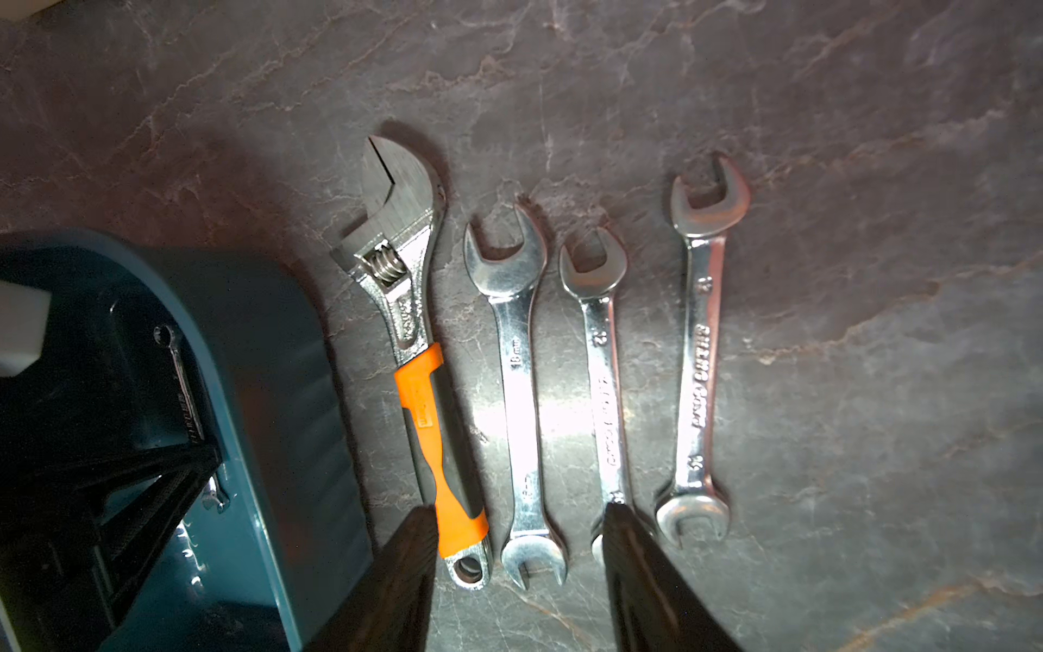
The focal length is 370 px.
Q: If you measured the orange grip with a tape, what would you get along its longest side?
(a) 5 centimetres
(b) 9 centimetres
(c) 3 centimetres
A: (b)
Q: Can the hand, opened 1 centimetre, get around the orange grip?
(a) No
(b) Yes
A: (a)
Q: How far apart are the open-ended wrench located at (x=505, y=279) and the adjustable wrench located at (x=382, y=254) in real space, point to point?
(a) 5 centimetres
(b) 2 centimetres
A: (a)
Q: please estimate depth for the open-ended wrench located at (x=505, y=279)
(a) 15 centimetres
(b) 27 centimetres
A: (a)
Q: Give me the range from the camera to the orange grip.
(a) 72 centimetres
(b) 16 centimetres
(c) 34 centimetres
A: (b)
